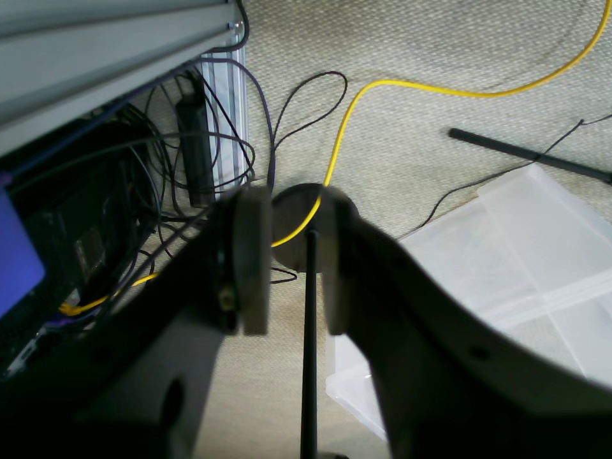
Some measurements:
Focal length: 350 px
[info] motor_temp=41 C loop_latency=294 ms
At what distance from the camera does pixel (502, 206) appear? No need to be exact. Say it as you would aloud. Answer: Twenty-six inches.
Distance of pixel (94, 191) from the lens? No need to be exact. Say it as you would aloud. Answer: Twenty inches.
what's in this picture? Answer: a blurry dark gripper hangs over a beige fabric-like surface with a yellow cable, tangled black wires, a round black base with a thin pole, and some clear plastic on the right.
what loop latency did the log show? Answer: the loop latency was 294 ms.
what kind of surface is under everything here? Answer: a beige, carpet-like floor
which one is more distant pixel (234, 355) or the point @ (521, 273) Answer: Pixel (234, 355).
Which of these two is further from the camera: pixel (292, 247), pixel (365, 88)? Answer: Pixel (292, 247).
